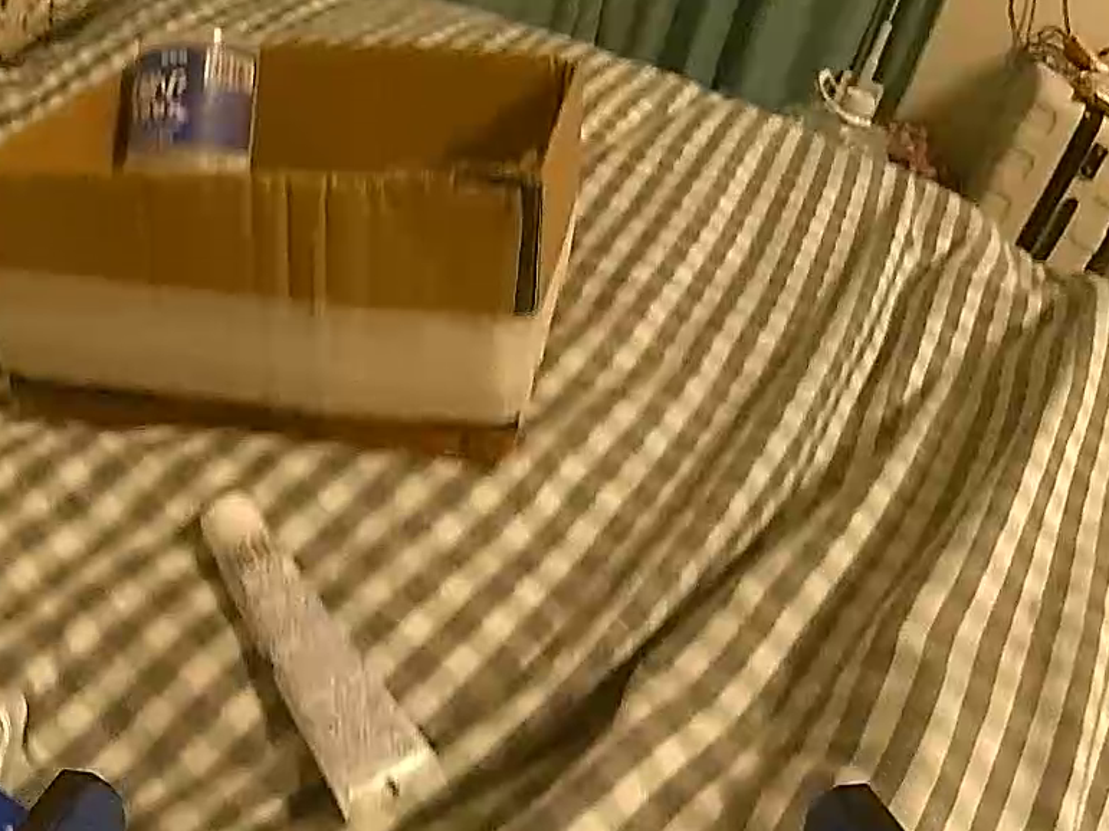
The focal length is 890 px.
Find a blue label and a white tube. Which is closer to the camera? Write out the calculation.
Blue label: pixel (189, 108), depth ≈ 35.1 cm
White tube: pixel (318, 659), depth ≈ 26.6 cm
Depths: 26.6 < 35.1
Answer: white tube
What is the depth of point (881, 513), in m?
0.330
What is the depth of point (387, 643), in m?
0.285
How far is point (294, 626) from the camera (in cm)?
26.9
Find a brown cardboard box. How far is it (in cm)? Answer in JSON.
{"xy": [268, 249], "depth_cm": 27.0}
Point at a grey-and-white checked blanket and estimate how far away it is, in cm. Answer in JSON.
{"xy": [757, 493], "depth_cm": 34.2}
